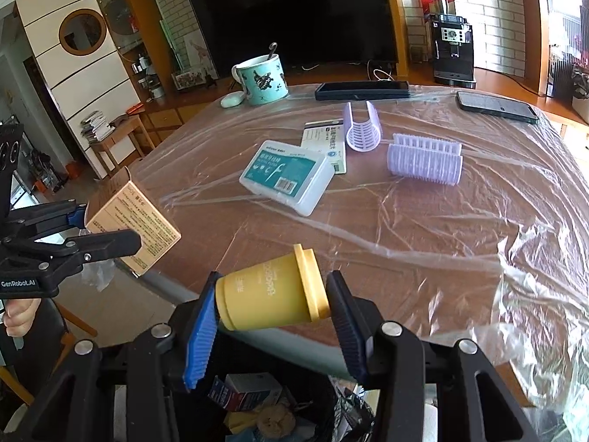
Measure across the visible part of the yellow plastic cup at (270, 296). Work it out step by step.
True size ≈ 2.6 cm
Endpoints: (261, 263), (278, 325)
Apparent size = √((278 - 261)² + (325 - 263)²) = 64 px
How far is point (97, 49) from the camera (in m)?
1.877
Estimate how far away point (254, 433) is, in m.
0.284
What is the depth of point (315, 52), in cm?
132.1
